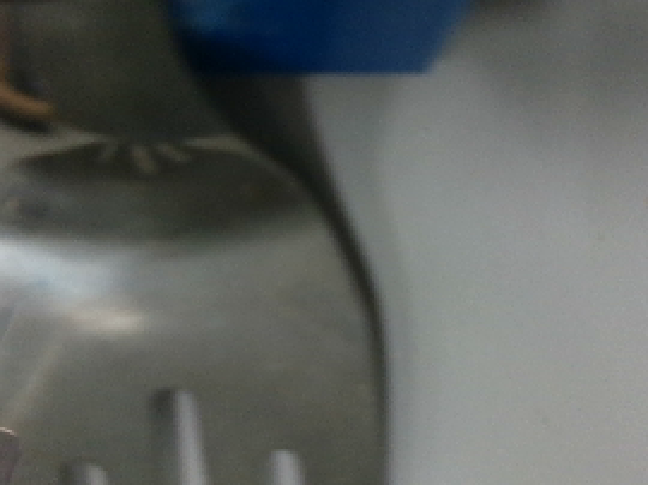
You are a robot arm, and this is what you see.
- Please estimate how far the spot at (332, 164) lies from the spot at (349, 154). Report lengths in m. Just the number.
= 0.006
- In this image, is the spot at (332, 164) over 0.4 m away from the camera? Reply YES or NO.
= NO
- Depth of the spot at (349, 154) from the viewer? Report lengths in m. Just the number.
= 0.220
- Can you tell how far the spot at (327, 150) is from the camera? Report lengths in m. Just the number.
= 0.220
